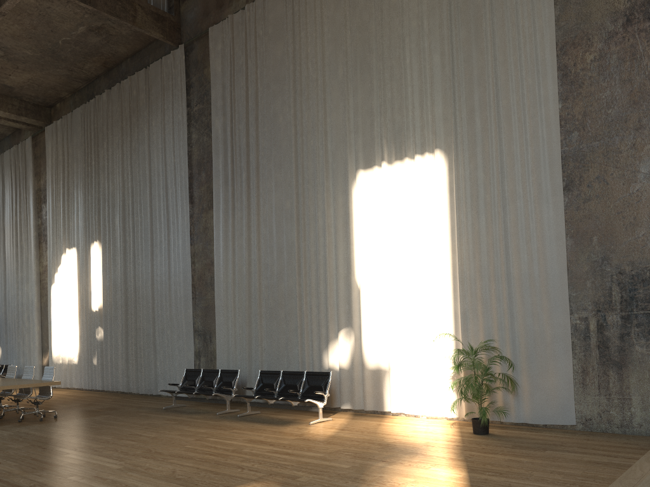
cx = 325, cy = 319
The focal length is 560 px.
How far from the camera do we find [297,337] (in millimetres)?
11207

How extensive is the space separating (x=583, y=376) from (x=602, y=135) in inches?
132

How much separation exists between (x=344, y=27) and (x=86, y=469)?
28.6 ft

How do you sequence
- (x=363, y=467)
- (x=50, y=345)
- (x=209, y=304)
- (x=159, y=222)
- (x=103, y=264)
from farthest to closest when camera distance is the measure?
(x=50, y=345) > (x=103, y=264) > (x=159, y=222) > (x=209, y=304) > (x=363, y=467)

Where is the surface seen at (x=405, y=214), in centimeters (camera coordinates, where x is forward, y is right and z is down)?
(949, 138, -179)

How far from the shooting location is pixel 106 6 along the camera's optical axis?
40.8 feet

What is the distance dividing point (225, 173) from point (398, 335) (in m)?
5.83

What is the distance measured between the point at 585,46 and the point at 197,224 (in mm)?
8969

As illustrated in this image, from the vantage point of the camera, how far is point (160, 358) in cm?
1427

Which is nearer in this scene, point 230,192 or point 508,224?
point 508,224

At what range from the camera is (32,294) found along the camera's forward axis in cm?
1920

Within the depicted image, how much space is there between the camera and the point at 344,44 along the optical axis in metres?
10.3

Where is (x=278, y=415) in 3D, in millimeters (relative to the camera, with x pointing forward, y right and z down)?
(10428, -860, 1800)

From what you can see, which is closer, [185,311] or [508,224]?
[508,224]

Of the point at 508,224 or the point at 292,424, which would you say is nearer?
the point at 508,224

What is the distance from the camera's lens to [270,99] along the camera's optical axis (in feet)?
38.3

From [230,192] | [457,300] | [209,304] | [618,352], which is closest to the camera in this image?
[618,352]

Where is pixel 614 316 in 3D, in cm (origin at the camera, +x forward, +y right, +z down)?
(757, 393, -3)

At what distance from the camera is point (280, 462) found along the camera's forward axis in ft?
21.3

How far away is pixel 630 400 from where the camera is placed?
745 centimetres

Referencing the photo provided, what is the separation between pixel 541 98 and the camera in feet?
26.4

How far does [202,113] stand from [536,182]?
8.54m

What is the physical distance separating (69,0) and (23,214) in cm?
896
